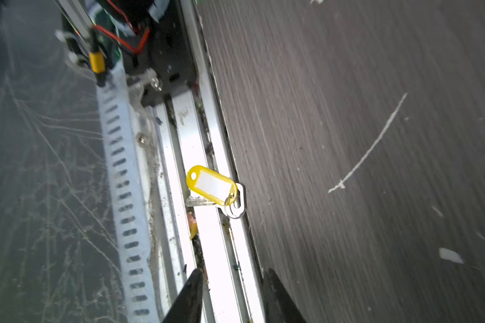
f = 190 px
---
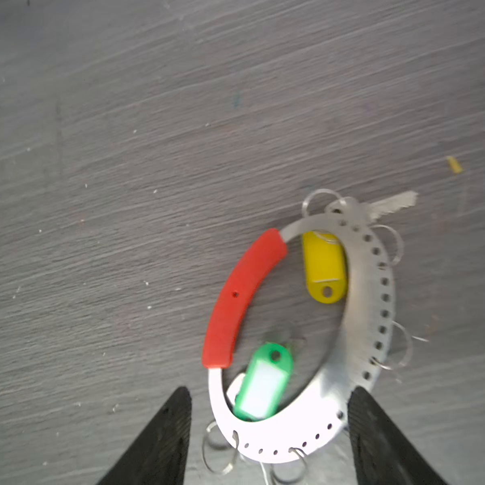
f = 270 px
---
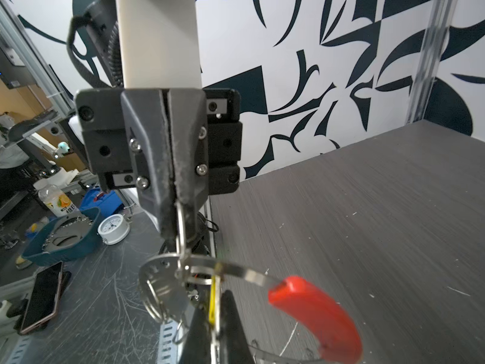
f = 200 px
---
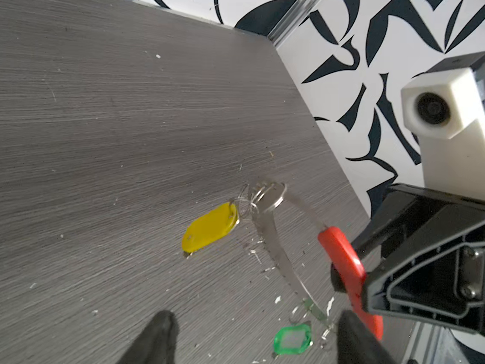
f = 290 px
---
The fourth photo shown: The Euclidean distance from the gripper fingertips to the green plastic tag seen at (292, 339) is 32.7 cm.
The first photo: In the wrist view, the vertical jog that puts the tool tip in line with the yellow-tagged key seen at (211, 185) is 0.5 cm up.
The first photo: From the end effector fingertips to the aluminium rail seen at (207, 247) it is 6.7 cm.
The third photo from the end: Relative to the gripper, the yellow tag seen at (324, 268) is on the right.
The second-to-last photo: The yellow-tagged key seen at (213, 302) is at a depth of 8.3 cm.
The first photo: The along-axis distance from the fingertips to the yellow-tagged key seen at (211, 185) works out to 7.5 cm.
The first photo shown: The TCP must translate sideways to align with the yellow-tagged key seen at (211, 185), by 1.7 cm to the left.
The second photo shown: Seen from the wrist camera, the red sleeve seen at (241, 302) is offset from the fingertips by 1.5 cm to the left.
